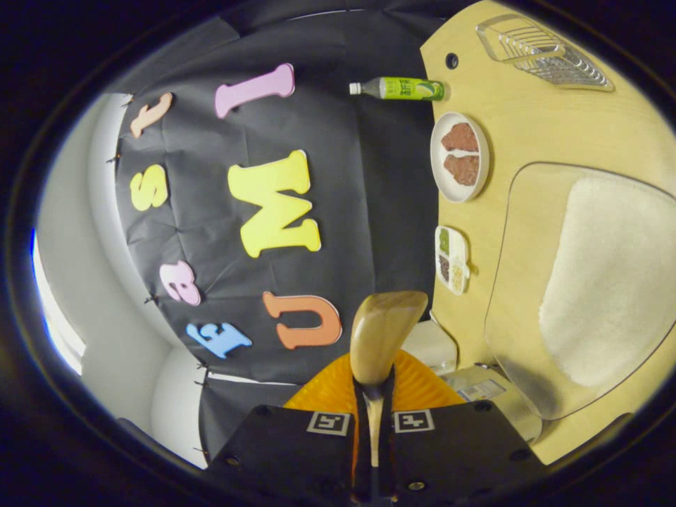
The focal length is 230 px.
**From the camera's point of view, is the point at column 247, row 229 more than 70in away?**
No

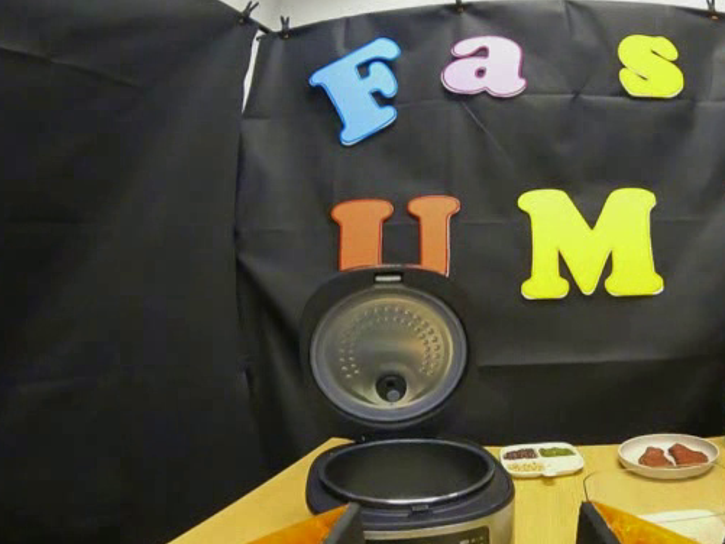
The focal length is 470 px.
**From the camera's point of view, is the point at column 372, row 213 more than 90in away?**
No

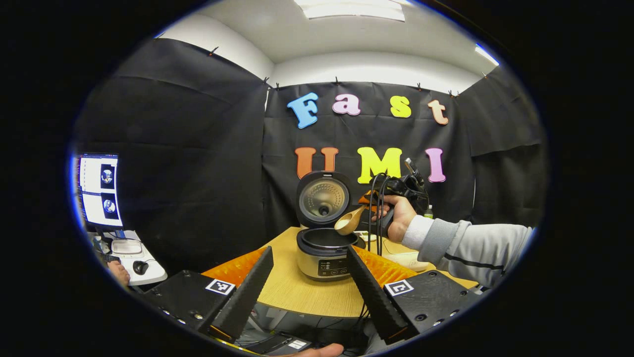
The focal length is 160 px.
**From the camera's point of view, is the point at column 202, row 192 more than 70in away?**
No

